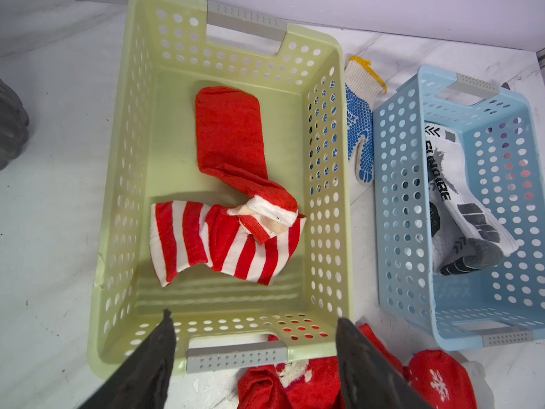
Question: If the gripper stays where it is, which is farther from its fingertips, the blue basket at (497, 305) or the green basket at (172, 63)?
Answer: blue basket

Question: For the blue basket at (497, 305), the stationary target, which direction must the red-and-white striped fabric sock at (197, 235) be moved horizontally in the image?
Answer: right

Question: The red-and-white striped fabric sock is fixed. To meet it, should the blue basket at (497, 305) go farther from the camera or closer to the camera? Reply with one of those two words.
Answer: closer

Question: Image question: is the green basket at (172, 63) up or down from the red-and-white striped fabric sock?
Answer: up

